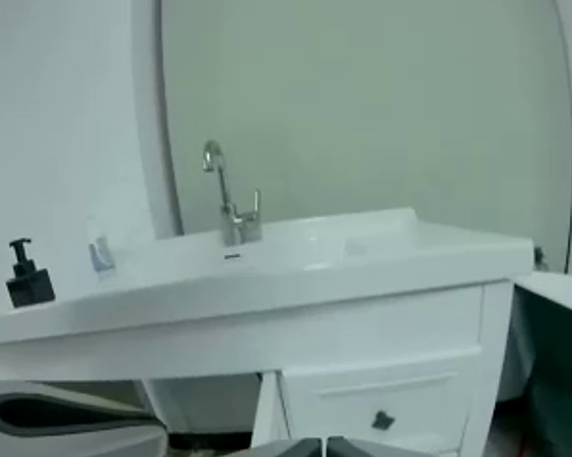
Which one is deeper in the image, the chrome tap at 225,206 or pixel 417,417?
chrome tap at 225,206

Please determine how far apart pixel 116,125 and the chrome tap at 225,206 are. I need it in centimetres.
45.8

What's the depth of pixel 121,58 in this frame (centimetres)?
84.3

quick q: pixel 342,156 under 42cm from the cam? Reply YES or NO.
NO

